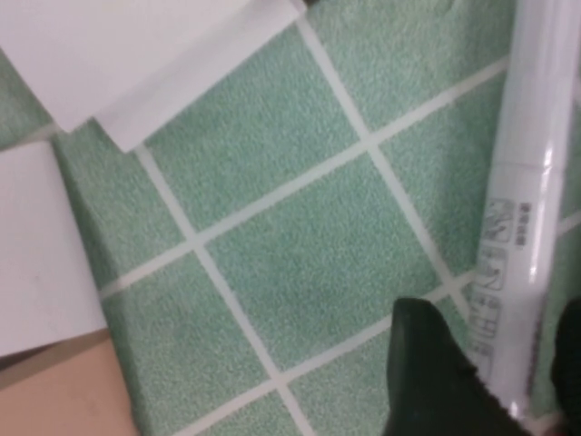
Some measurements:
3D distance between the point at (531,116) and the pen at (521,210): 2.0 cm
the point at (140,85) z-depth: 12.5 cm
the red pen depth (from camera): not in the image
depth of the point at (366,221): 12.8 cm
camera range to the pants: can't see any pants
